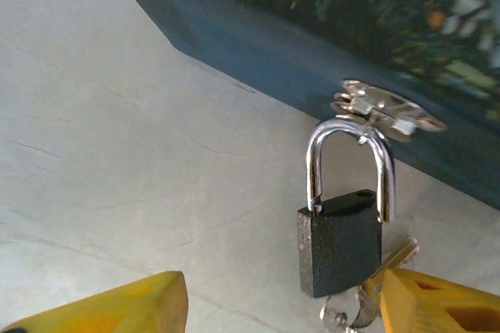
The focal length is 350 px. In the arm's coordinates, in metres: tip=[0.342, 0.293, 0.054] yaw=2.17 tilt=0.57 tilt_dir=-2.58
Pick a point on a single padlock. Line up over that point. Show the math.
Single padlock: pixel (340, 242)
Where the gripper would land: (280, 261)
Offset right in the picture ≈ 0.019 m
Offset up in the picture ≈ 0.010 m
Picture right, in the arm's axes = (cos(yaw), sin(yaw)) = (cos(2.17), sin(2.17)) = (-0.564, 0.826)
Picture up, in the arm's axes = (-sin(yaw), cos(yaw)) = (-0.826, -0.564)
Move = offset right · picture right + offset up · picture up = 0.019 · (-0.564, 0.826) + 0.010 · (-0.826, -0.564) = (-0.019, 0.010) m
New position = tip + move = (0.342, 0.293) + (-0.019, 0.010) = (0.323, 0.303) m
Length of the move = √((-0.019)² + 0.010²) = 0.021 m
Lined up before the move (within 0.02 m)? 0.021 ≥ 0.02, so no
